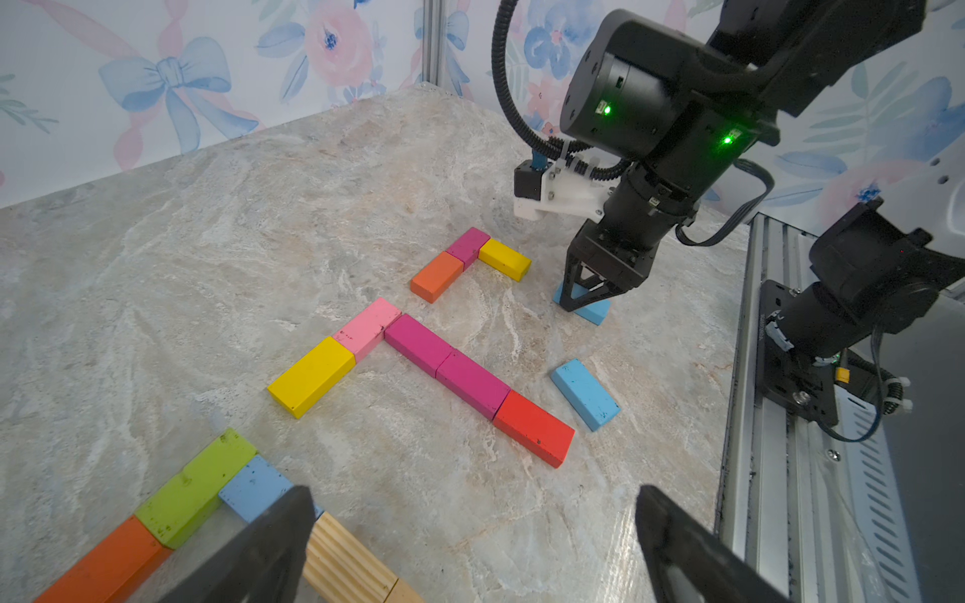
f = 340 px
Q: Checking: how far is the yellow block at (303,384) from the wood block at (186,501)? I need it in m.
A: 0.090 m
Q: Need the closer of the blue block at (581,388) and the wood block at (186,501) to the camera.
A: The wood block
Q: What's the minimum gripper opening that fits around the yellow block at (303,384)? I need it in m.
A: 0.033 m
Q: Give me the depth of the yellow block at (303,384). I need it in m.
A: 0.264 m
Q: 0.01 m wide hole, the wood block at (186,501) pass or not
A: Nope
